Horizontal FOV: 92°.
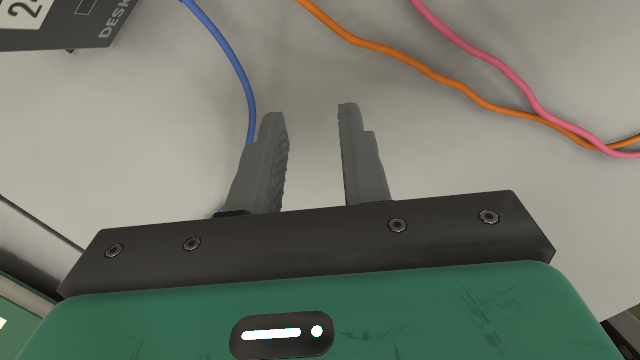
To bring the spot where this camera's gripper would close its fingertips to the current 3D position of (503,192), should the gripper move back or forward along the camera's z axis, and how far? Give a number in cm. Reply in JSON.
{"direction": "back", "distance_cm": 8.6}

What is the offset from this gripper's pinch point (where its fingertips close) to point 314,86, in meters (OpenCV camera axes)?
(0.000, -0.039, 0.062)

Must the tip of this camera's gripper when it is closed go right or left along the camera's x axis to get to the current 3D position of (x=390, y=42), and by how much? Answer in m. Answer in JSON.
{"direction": "right", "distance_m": 0.052}

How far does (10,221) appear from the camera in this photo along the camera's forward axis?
0.286 m

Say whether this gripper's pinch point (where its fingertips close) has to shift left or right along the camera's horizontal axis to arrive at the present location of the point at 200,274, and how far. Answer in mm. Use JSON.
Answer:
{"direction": "left", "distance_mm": 23}

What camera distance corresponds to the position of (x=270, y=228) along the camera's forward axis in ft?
0.253

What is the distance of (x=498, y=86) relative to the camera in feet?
0.717

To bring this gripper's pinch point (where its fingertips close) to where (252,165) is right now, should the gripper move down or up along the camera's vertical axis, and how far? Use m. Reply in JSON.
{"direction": "down", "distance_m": 0.023}

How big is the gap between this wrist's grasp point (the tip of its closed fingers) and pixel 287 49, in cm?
8.3

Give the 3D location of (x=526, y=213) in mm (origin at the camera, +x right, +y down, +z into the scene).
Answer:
(47, 8, 70)

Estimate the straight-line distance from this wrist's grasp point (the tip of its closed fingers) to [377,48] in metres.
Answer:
0.069

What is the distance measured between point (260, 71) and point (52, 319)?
0.190 metres

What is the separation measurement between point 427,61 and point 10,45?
233mm

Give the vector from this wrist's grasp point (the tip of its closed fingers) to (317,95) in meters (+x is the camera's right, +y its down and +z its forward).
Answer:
(0.002, -0.033, 0.064)

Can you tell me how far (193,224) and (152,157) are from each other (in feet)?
0.662

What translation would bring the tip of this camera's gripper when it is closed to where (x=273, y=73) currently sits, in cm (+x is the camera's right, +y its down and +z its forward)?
(-2.9, -4.7, 5.9)

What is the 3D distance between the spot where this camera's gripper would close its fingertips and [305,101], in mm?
73

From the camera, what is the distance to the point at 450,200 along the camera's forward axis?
7.6 centimetres

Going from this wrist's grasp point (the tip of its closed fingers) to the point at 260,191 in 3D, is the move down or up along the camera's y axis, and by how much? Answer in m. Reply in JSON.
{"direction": "down", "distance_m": 0.033}

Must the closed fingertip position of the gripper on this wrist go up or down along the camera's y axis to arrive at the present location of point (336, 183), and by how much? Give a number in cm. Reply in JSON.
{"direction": "down", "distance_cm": 3.2}
